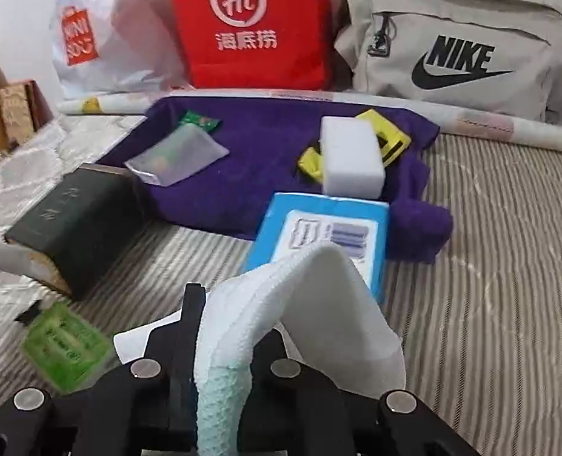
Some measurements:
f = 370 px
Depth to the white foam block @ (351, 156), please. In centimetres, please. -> 31.0 cm
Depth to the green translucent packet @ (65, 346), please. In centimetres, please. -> 23.1 cm
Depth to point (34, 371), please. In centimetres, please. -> 23.9 cm
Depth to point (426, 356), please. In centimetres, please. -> 24.2 cm
